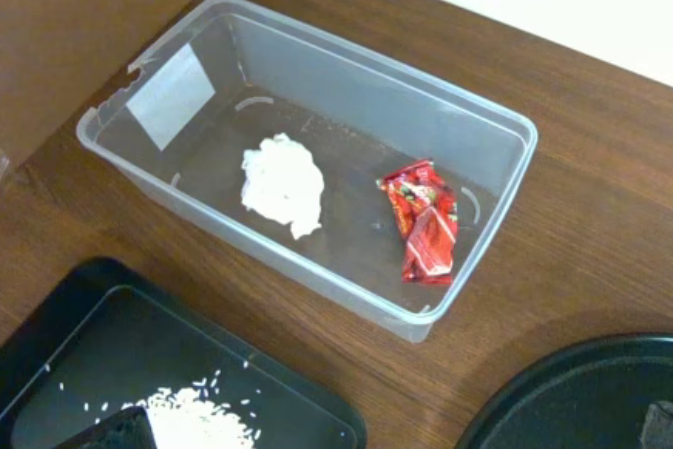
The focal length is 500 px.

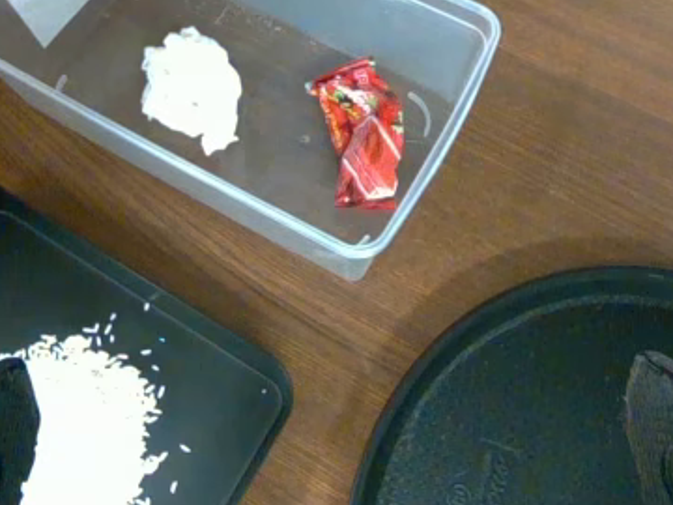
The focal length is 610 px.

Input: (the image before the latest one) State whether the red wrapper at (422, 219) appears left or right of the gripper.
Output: right
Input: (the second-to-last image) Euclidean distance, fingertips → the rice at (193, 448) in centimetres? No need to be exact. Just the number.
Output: 33
